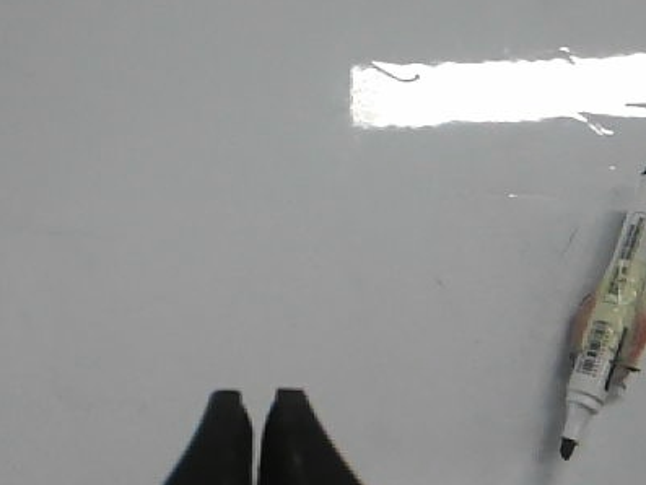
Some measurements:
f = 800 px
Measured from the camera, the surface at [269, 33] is 40.3 cm away.
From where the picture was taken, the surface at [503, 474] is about 33.5 cm away.
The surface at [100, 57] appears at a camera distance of 39.1 cm.
